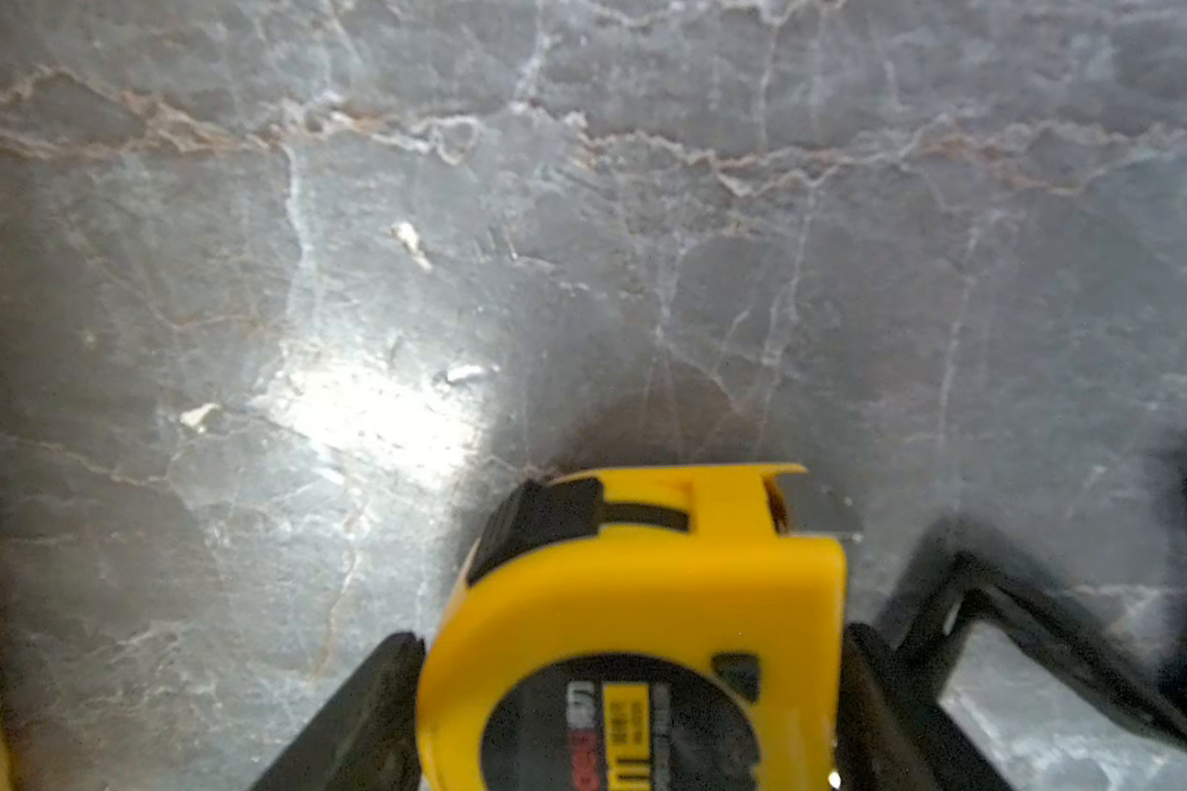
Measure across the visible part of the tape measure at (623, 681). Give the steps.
True size ≈ 5.1 cm
Edges: (419, 681), (838, 681)
Size in the image = 838 − 419 = 419 px
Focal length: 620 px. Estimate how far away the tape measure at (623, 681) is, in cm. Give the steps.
Depth = focal length × true size ÷ size in the image = 620 × 5.1 ÷ 419 = 7.5 cm
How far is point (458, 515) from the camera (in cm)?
10.1
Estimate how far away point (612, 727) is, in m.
0.076
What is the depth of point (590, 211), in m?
0.084
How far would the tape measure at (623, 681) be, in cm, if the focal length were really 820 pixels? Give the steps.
Depth = focal length × true size ÷ size in the image = 820 × 5.1 ÷ 419 = 10.0 cm
